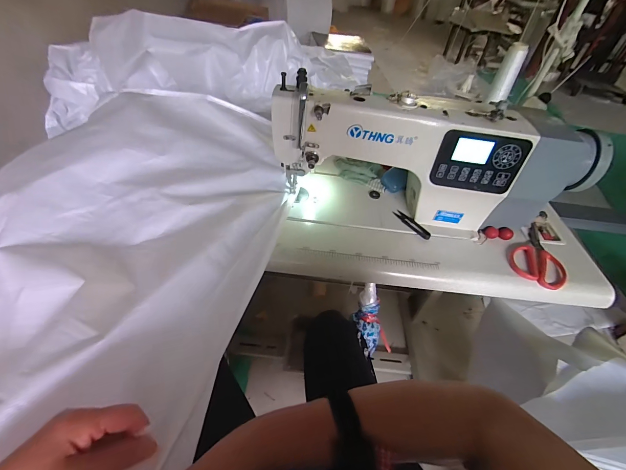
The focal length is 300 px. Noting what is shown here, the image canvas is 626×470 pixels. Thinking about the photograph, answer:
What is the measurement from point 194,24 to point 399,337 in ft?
5.435

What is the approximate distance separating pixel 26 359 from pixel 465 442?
43.0 cm

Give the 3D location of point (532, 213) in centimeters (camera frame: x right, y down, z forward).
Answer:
(48.4, -4.7, 66.1)

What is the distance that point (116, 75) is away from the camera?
1.263 m

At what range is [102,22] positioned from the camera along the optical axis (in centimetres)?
118.2

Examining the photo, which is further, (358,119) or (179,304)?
(358,119)

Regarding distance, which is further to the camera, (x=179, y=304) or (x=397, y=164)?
(x=397, y=164)

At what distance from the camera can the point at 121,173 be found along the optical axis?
0.578 m

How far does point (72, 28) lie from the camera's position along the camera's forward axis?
4.566 feet

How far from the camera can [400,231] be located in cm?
64.7

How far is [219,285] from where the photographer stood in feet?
1.392

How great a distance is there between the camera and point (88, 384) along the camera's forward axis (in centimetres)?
30.1

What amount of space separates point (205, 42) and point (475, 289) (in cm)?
141.3

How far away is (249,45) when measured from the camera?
52.98 inches

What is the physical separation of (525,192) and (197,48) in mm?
1293

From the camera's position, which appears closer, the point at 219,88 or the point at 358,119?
the point at 358,119

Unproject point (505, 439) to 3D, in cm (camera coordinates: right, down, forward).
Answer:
(15.5, 16.4, 24.2)

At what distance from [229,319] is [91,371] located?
0.151 meters

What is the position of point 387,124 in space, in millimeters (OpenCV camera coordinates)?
(130, -191, 521)

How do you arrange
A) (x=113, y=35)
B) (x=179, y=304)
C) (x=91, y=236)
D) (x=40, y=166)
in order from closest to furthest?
(x=179, y=304) → (x=91, y=236) → (x=40, y=166) → (x=113, y=35)

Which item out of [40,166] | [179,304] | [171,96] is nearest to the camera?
[179,304]

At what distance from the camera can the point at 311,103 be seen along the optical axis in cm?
51.1

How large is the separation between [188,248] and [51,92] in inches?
59.36
